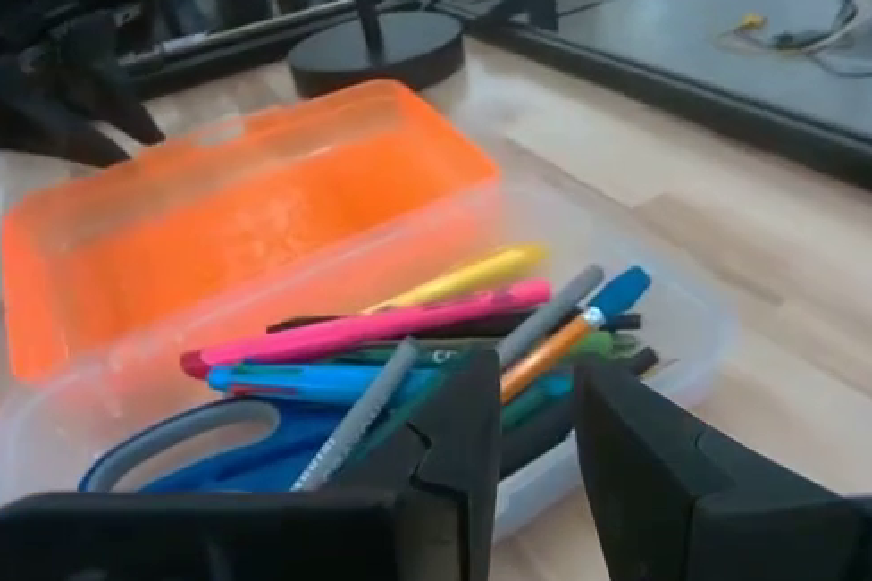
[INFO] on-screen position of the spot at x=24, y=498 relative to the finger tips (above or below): below
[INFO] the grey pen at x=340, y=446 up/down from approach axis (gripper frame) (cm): down by 5.5
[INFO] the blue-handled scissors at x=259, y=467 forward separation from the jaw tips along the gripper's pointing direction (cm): 5.7
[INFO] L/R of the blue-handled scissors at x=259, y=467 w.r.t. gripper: left
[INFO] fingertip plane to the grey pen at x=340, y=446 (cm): 5.1
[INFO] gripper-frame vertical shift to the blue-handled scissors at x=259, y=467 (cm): down by 6.9
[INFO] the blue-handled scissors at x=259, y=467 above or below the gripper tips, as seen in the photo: below
